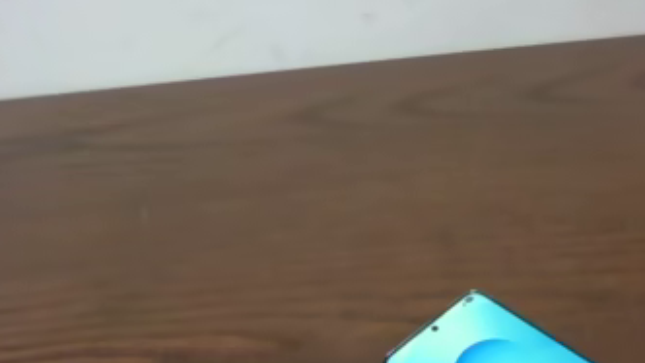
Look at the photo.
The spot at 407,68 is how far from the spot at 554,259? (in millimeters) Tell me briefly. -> Somewhere around 294mm.
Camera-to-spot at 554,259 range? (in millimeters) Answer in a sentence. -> I'd say 346mm.
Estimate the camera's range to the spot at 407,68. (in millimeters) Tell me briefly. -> Roughly 593mm.
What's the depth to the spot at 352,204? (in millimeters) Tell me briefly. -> Estimated at 421mm.
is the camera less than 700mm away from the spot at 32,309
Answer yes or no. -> yes
